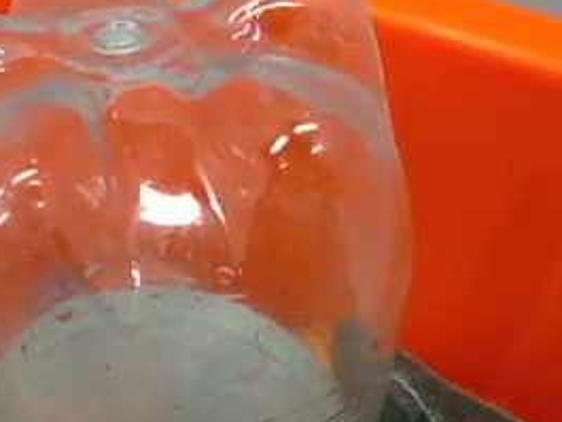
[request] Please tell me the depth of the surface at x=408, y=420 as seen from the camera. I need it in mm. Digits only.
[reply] 99
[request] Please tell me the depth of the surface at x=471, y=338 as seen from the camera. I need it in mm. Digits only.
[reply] 269
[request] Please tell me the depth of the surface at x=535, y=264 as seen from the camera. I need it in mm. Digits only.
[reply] 244
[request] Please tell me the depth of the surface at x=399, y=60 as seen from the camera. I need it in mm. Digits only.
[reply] 229
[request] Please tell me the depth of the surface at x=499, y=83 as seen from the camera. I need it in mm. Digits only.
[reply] 221
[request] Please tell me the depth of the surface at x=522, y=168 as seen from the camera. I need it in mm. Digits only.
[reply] 232
